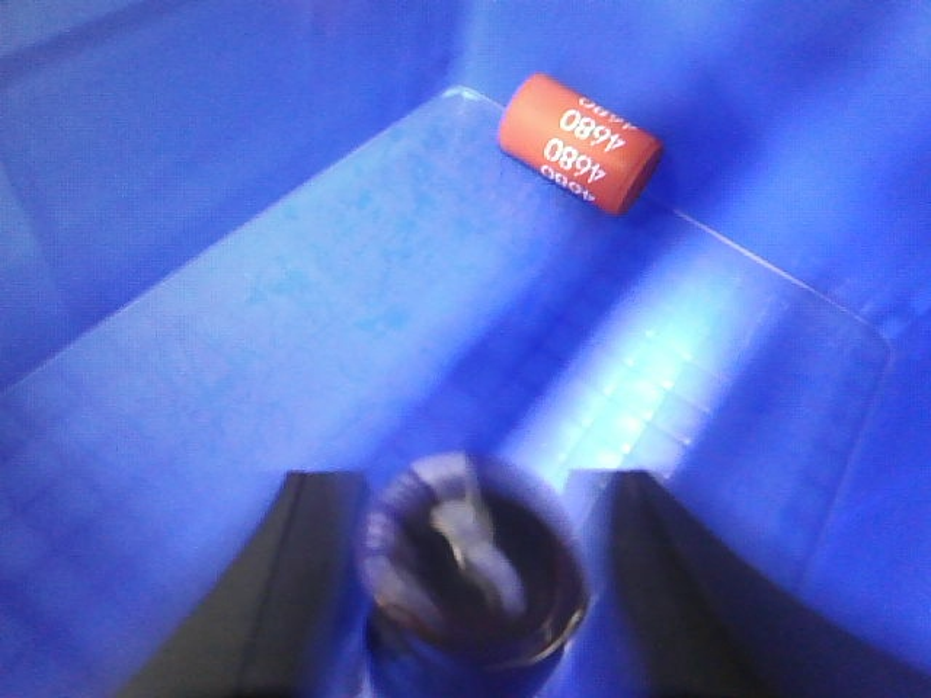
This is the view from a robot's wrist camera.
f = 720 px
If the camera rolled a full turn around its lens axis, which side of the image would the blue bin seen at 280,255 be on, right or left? Left
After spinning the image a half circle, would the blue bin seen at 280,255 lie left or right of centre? Right
